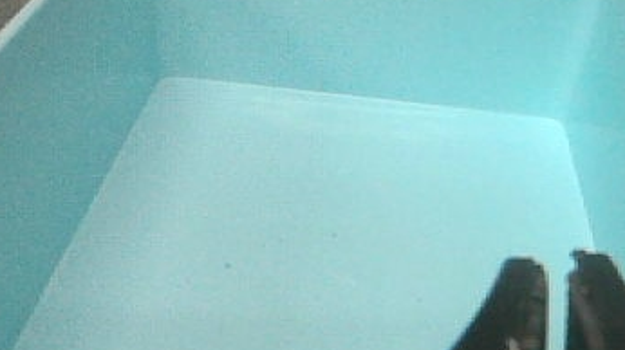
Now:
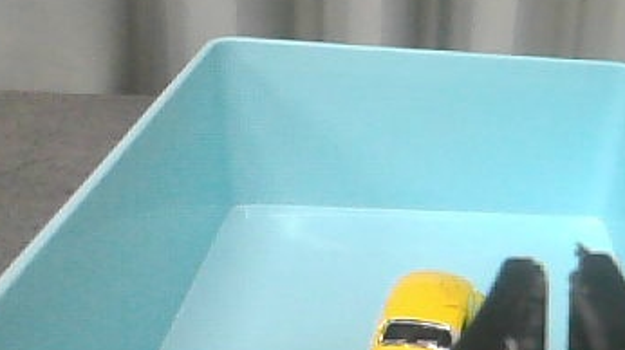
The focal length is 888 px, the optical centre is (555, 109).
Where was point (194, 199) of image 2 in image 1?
[114, 72]
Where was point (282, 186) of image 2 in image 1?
[218, 60]
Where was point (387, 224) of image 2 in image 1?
[332, 111]
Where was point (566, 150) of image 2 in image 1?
[531, 47]
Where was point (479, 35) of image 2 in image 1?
out of view
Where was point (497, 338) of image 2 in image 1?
on the gripper
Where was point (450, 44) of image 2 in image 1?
out of view
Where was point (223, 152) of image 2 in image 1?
[151, 18]
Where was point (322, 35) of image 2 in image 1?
out of view
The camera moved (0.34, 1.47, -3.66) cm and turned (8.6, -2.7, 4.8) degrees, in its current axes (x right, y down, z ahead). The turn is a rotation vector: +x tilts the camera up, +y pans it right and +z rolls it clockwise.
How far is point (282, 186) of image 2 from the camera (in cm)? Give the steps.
Match in image 1: (218, 60)
Lens distortion: small
With the camera's turn undone = (218, 60) rotated by (-8.6, 2.7, -4.8) degrees = (266, 220)
Parallax in y = 220 - 186 = 34 px
Pixels from centre = 220 - 109 = 111 px
Depth = (focal length * move down - pixels from centre * move ahead) / parallax = (888 * 1.47 - 111 * (-3.66)) / 34 = (1305.36 - (-406.26)) / 34 = 1711.62 / 34 = 50.3 cm
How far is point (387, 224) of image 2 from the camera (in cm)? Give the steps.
Match in image 1: (332, 111)
Lens distortion: small
With the camera's turn undone = (332, 111) rotated by (-8.6, 2.7, -4.8) degrees = (380, 262)
Parallax in y = 262 - 224 = 38 px
Pixels from centre = 262 - 109 = 153 px
Depth = (focal length * move down - pixels from centre * move ahead) / parallax = (888 * 1.47 - 153 * (-3.66)) / 38 = (1305.36 - (-559.98)) / 38 = 1865.34 / 38 = 49.1 cm
